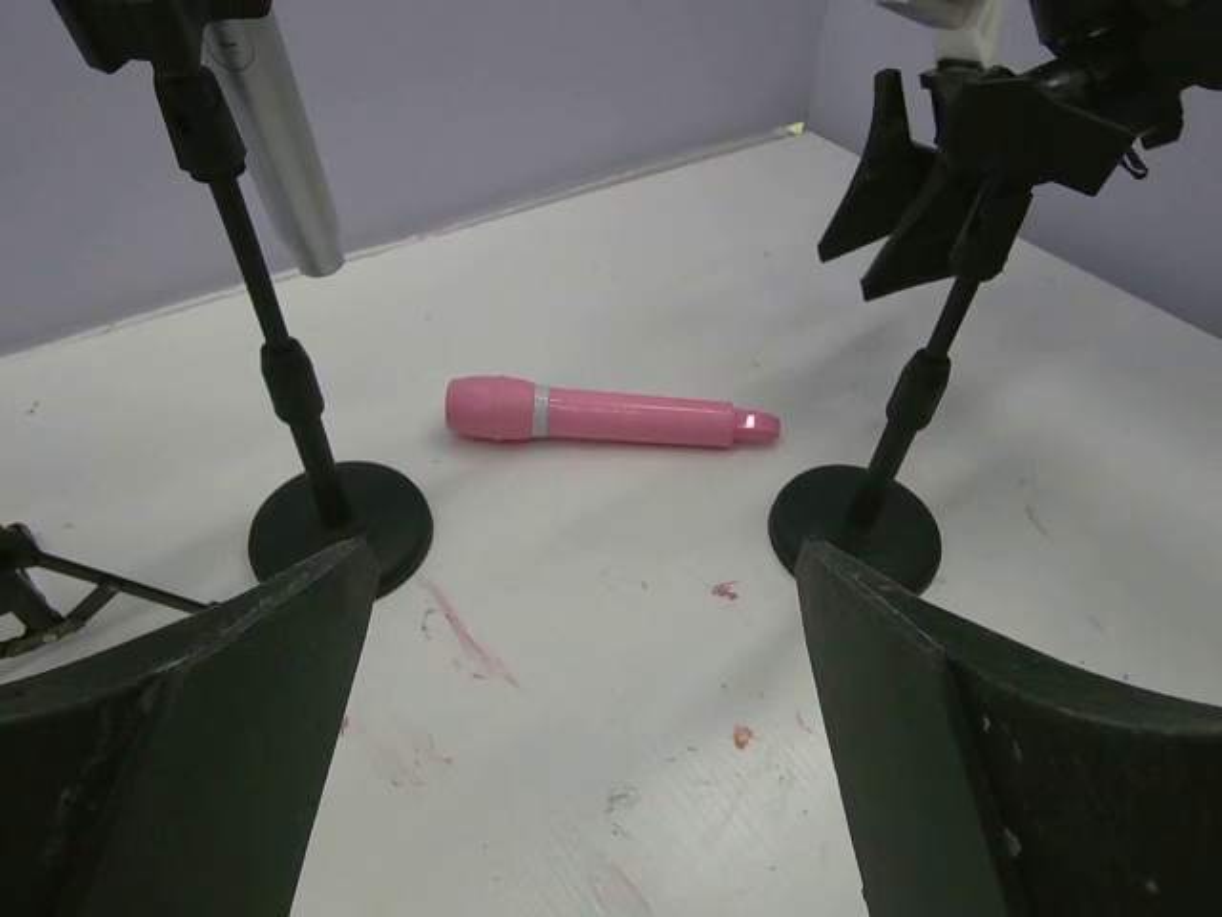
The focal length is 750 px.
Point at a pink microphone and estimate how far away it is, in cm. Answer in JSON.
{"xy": [503, 409], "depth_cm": 50.8}
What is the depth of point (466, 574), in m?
0.457
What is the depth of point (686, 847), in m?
0.355
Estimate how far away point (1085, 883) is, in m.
0.063
